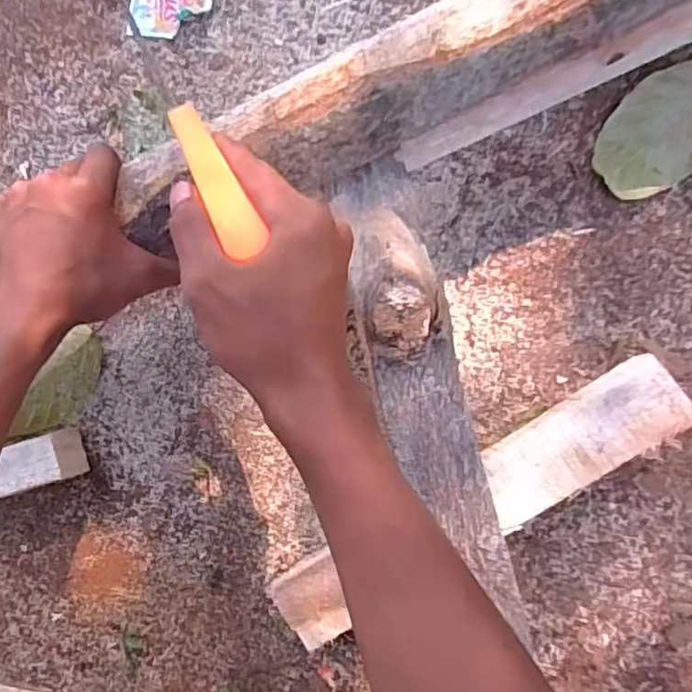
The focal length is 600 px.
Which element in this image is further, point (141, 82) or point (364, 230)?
point (141, 82)

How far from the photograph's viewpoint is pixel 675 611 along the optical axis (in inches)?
19.12

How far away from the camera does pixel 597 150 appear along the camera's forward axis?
1.717 feet

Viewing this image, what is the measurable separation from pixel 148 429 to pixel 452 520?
25.5 cm

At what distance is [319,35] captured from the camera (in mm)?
535

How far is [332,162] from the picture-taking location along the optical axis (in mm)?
418

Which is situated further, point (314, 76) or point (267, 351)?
point (314, 76)

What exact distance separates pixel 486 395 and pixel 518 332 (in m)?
0.054

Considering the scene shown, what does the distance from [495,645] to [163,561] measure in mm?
305

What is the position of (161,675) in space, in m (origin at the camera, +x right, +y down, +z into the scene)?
(-0.161, 0.285, 0.470)

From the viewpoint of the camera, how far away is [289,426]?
0.923 feet

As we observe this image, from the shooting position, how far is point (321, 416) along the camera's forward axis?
27.8 centimetres

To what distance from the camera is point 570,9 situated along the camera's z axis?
1.351 feet

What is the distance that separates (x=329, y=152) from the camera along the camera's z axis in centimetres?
41.2

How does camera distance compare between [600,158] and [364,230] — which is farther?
[600,158]

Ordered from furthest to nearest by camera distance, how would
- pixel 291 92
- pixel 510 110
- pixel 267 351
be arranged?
pixel 510 110 > pixel 291 92 > pixel 267 351

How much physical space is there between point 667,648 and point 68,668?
0.483 meters

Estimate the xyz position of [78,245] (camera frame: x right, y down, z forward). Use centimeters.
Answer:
(-16.5, -5.9, 35.2)

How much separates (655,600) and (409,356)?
0.896 feet

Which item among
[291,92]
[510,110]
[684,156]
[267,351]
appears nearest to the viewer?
[267,351]

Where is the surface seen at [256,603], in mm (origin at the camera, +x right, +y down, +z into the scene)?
(-78, 217, 476)

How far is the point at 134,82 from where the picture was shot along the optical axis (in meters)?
0.525

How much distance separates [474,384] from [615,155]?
0.649 feet
